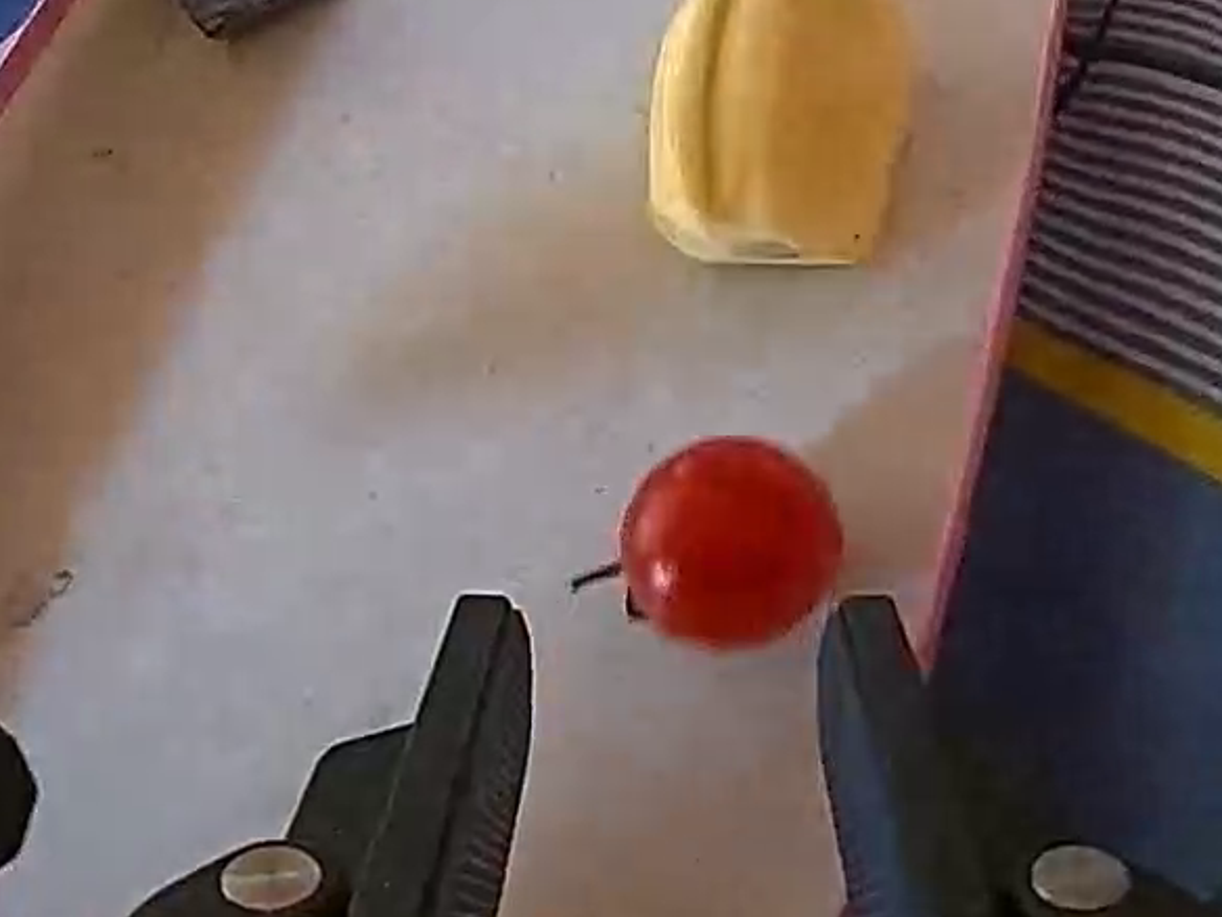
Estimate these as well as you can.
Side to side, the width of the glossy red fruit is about 27 millimetres.
